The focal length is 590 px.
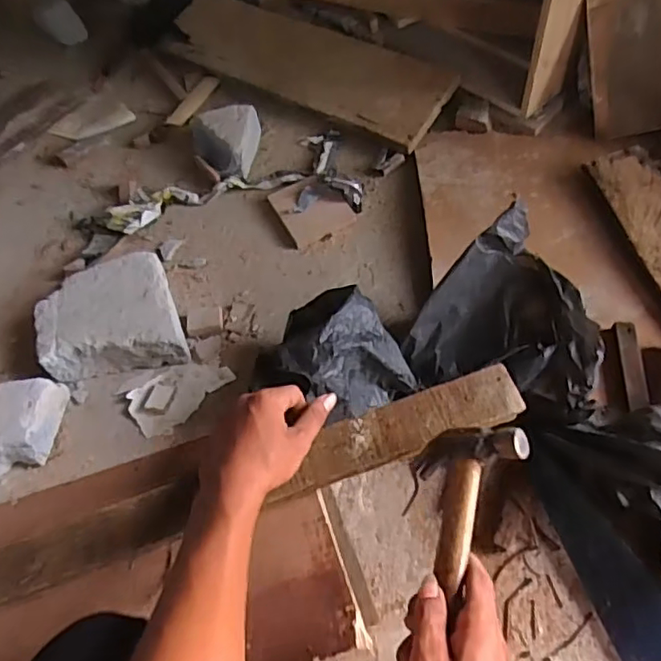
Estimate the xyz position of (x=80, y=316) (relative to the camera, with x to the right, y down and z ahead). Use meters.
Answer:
(-0.371, -0.020, 0.877)

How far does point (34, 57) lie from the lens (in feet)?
4.55

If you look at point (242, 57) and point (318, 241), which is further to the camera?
point (242, 57)

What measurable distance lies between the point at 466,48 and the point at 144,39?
0.73m

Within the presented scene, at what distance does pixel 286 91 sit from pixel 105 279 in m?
0.54

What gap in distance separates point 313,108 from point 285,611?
0.92 m

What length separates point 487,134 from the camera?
106.7 cm

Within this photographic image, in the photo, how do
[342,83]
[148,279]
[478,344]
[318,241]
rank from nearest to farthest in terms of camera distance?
[478,344], [148,279], [318,241], [342,83]

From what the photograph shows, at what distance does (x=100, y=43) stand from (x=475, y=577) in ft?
4.78

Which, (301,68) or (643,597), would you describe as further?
(301,68)

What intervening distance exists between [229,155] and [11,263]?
416mm

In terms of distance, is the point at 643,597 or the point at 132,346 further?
the point at 132,346

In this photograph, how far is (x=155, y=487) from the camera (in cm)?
53.2

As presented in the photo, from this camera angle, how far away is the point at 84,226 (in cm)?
104.8

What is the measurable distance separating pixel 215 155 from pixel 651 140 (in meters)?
0.77

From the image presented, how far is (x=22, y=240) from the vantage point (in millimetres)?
1039

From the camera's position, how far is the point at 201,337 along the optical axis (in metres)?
0.89

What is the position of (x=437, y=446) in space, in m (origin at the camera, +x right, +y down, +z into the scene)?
(0.093, 0.101, 0.512)

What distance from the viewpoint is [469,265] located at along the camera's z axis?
772 millimetres

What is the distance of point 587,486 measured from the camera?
72.8 centimetres

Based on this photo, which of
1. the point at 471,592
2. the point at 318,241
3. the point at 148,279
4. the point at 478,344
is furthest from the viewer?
the point at 318,241

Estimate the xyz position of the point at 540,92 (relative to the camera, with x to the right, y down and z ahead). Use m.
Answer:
(0.368, -0.417, 1.029)

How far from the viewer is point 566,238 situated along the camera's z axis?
37.03 inches
